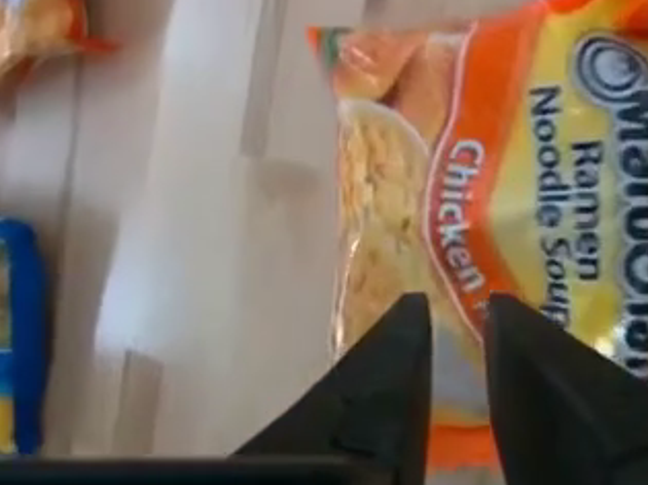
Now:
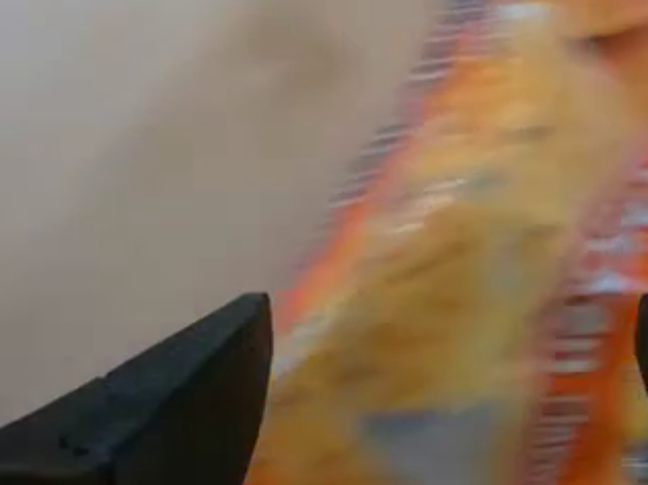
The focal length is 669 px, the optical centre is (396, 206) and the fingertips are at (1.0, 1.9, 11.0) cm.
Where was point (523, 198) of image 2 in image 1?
[389, 212]
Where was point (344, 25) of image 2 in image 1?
[295, 156]
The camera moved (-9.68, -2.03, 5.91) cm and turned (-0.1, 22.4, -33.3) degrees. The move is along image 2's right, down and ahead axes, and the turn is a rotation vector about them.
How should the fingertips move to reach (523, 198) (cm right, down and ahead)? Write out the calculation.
In image 1: (389, 212)
Lens distortion: small
Without the rotation = (389, 212) rotated by (0.1, -22.4, 33.3) degrees = (126, 127)
Parallax in x = 126 - 523 = -397 px
Pixels from centre = 126 - 396 = -270 px
Depth = (focal length * move right - pixels from centre * move ahead) / parallax = (669 * (-9.68) - (-270) * 5.91) / (-397) = (-6475.92 - (-1595.7)) / (-397) = -4880.22 / (-397) = 12.3 cm
Right of the camera = (x - centre x) * depth / focal length = (523 - 396) * 12.3 / 669 = 2.3 cm
Down from the camera = (y - centre y) * depth / focal length = (198 - 206) * 12.3 / 669 = -0.1 cm
Offset = (right, down, depth) - fingertips = (2.3, -0.1, 12.3) - (1.0, 1.9, 11.0) = (1.3, -2.0, 1.3) cm
Is that point where the fingertips would close? no
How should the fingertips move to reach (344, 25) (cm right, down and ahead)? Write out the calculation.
In image 1: (295, 156)
Lens distortion: small
Without the rotation = (295, 156) rotated by (0.1, -22.4, 33.3) degrees = (66, 13)
Parallax in x = 66 - 344 = -278 px
Pixels from centre = 66 - 396 = -330 px
Depth = (focal length * move right - pixels from centre * move ahead) / parallax = (669 * (-9.68) - (-330) * 5.91) / (-278) = (-6475.92 - (-1950.3)) / (-278) = -4525.62 / (-278) = 16.3 cm
Right of the camera = (x - centre x) * depth / focal length = (344 - 396) * 16.3 / 669 = -1.3 cm
Down from the camera = (y - centre y) * depth / focal length = (25 - 206) * 16.3 / 669 = -4.4 cm
Offset = (right, down, depth) - fingertips = (-1.3, -4.4, 16.3) - (1.0, 1.9, 11.0) = (-2.3, -6.3, 5.3) cm
Is that point where the fingertips would close? no
